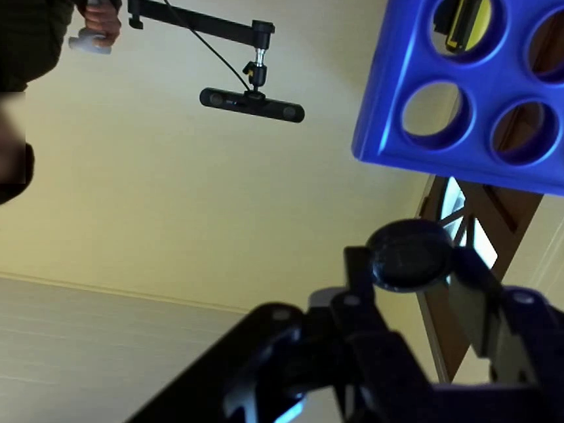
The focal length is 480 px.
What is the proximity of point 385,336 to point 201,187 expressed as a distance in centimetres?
203.2

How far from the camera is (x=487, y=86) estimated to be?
6.43 inches

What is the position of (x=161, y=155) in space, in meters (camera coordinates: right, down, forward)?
(-0.491, -0.231, 2.030)

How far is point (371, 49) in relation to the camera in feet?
5.850

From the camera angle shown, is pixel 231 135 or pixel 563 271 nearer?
pixel 563 271

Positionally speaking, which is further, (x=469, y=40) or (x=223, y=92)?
(x=223, y=92)

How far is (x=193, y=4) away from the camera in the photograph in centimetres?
174.5

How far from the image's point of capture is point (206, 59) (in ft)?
6.014

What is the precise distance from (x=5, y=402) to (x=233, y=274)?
3.250 feet

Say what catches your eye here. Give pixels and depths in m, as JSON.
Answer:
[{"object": "dark round disc", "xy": [410, 258], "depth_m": 0.162}]

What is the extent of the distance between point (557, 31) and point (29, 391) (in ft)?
7.061

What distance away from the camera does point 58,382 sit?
195.6 centimetres

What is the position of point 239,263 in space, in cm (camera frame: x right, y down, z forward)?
(-19.5, 24.4, 228.1)

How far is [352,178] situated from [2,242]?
159.8 centimetres

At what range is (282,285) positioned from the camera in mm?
2333

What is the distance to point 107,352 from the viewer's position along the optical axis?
2.108 meters

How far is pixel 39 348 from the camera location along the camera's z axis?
2.075m

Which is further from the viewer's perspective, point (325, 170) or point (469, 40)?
point (325, 170)
